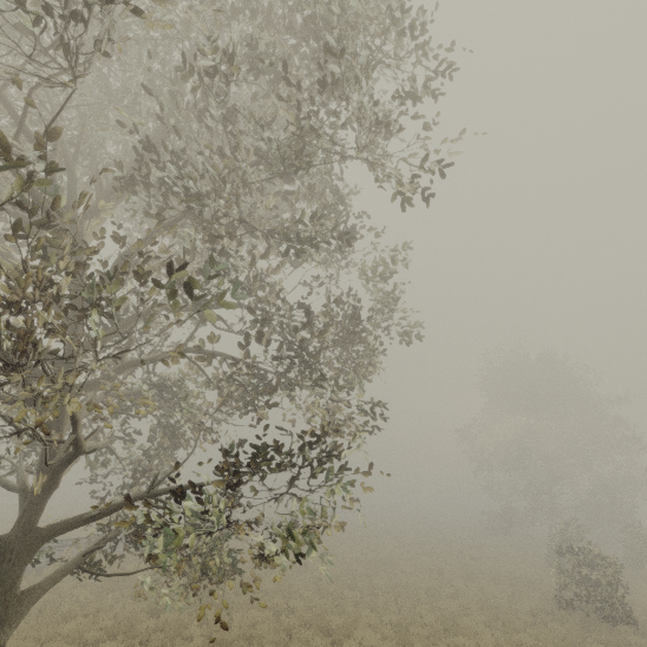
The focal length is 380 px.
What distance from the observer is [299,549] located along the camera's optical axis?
5155 millimetres

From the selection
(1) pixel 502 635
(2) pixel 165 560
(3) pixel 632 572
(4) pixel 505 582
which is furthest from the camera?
(3) pixel 632 572

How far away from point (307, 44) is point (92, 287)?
5486mm

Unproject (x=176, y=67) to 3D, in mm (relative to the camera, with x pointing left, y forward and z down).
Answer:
(1944, 5121, -3354)

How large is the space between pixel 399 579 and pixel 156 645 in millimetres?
13583

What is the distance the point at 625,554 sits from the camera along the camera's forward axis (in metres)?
27.4

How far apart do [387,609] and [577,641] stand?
6.31 m

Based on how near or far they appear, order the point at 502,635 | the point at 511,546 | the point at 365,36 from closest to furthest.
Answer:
the point at 365,36, the point at 502,635, the point at 511,546

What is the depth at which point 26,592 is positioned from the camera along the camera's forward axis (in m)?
6.39

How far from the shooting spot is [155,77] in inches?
384

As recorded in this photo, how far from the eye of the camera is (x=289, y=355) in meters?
7.75

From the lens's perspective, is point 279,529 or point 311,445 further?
point 311,445

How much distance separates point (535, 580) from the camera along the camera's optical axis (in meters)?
19.8

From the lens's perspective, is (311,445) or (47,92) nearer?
(311,445)

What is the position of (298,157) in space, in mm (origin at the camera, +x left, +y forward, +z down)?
(412, 6191, -2639)

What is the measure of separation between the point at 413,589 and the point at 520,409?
27.5 meters

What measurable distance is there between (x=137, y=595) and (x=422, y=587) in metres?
14.7

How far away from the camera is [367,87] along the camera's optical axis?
503cm

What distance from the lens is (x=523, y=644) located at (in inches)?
471

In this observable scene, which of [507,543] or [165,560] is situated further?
[507,543]

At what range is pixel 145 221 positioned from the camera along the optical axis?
1358 cm
